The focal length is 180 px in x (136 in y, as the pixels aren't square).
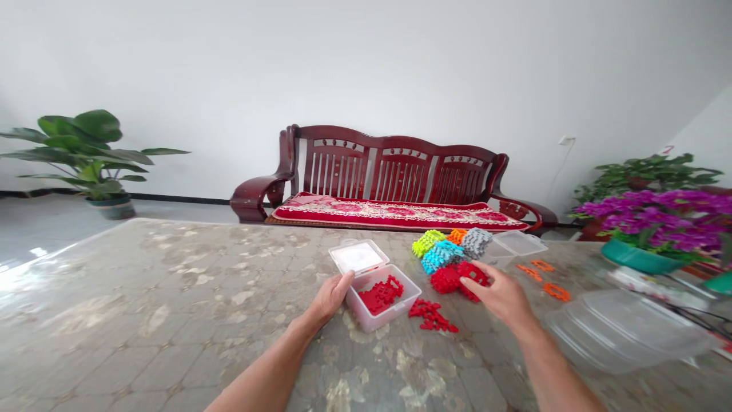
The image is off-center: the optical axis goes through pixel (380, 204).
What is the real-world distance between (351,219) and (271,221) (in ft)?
1.294

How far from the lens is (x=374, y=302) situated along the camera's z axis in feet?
1.214

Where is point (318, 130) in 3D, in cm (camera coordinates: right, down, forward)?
(-41.9, -66.3, 122.3)

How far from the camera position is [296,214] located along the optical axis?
3.131ft

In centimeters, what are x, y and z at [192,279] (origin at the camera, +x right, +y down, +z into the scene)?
(-41.7, 22.4, 40.0)

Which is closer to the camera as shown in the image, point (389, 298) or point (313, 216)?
point (389, 298)

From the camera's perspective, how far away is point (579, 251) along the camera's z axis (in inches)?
31.48

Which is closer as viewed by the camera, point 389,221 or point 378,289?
point 378,289

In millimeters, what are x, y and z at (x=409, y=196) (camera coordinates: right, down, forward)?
(238, -78, 1469)

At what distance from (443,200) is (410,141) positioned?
27.21 inches

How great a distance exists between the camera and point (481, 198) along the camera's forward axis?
1.601 meters

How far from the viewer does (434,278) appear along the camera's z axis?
0.462 metres

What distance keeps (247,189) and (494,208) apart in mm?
1727

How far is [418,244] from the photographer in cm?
57.0

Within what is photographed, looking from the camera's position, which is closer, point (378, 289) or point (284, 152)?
point (378, 289)

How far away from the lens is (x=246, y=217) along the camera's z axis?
0.876 metres

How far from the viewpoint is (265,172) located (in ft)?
4.754

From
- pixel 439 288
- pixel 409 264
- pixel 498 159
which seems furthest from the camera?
pixel 498 159

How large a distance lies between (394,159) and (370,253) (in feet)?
3.708

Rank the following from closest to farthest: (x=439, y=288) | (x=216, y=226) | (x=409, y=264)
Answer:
1. (x=439, y=288)
2. (x=409, y=264)
3. (x=216, y=226)

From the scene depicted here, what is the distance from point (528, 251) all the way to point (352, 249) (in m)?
0.535

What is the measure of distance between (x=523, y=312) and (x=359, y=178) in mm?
1257

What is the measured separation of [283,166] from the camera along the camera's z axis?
1.241 metres
